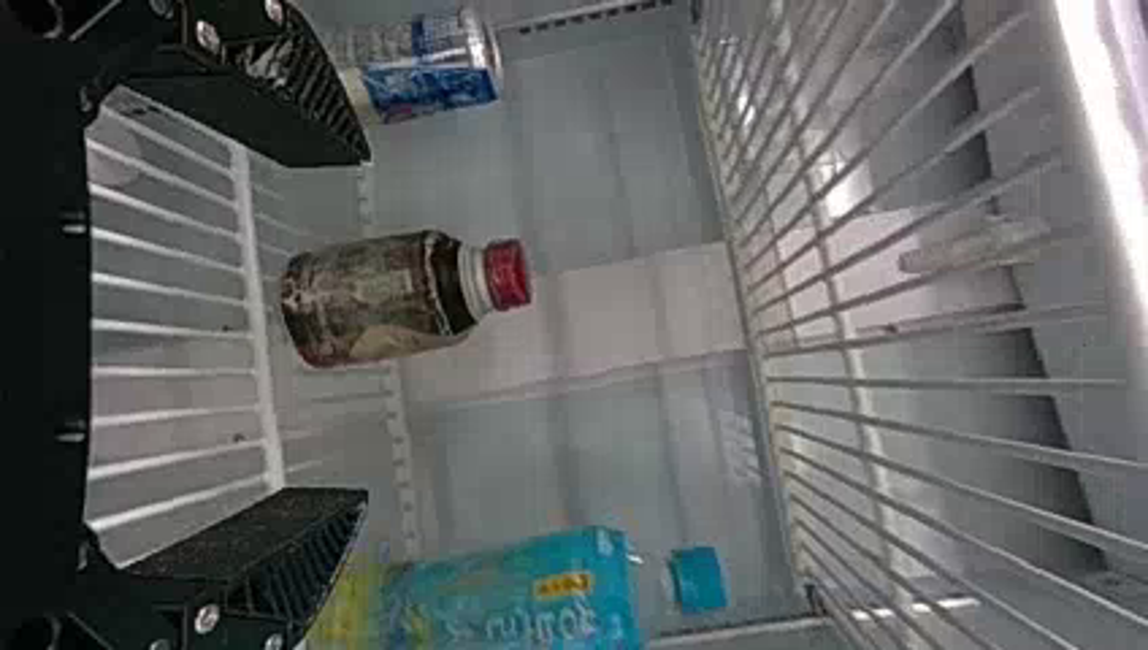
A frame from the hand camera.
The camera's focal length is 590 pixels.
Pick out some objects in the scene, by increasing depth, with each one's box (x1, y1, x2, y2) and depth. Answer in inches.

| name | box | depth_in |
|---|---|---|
| brown bottle | [282, 230, 531, 368] | 11.9 |
| blue can | [328, 8, 501, 125] | 12.3 |

